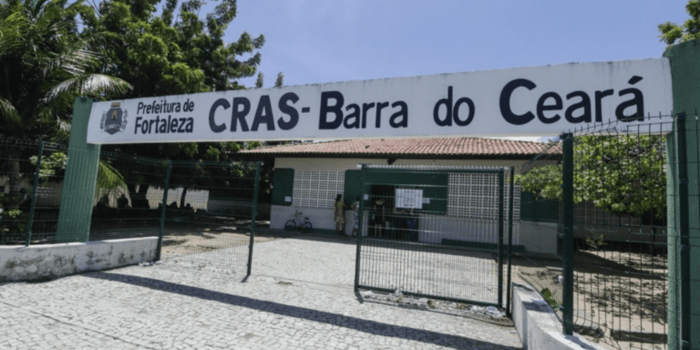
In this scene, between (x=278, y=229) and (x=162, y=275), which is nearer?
(x=162, y=275)

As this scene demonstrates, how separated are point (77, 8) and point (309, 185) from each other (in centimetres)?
920

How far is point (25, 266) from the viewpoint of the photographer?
530 cm

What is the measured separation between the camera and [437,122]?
15.9 feet

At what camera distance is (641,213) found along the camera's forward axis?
6.39 m

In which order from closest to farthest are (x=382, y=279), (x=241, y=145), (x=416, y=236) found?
(x=382, y=279), (x=416, y=236), (x=241, y=145)

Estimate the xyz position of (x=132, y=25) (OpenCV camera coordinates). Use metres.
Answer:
(-7.64, -5.27, 12.44)

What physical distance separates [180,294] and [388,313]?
2.94 meters

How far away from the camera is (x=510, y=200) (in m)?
4.76

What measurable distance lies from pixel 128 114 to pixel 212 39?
11.5m

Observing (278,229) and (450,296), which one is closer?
(450,296)

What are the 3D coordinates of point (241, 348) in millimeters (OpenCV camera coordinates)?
(-1043, 1663, 3391)

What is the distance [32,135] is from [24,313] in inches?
270

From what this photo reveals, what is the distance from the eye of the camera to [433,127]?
4.87 m

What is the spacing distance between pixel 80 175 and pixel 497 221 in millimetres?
7383

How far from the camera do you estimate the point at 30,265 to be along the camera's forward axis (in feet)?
17.5

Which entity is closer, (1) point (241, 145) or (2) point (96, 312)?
(2) point (96, 312)

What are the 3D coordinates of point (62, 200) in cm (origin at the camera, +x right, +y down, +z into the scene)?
(-520, 47, 641)

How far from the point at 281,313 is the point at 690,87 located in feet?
16.3

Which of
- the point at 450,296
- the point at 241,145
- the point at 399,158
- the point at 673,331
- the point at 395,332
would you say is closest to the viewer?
the point at 673,331

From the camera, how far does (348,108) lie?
5340 millimetres

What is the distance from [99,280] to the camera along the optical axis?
5.54 meters

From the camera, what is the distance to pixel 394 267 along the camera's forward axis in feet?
24.8
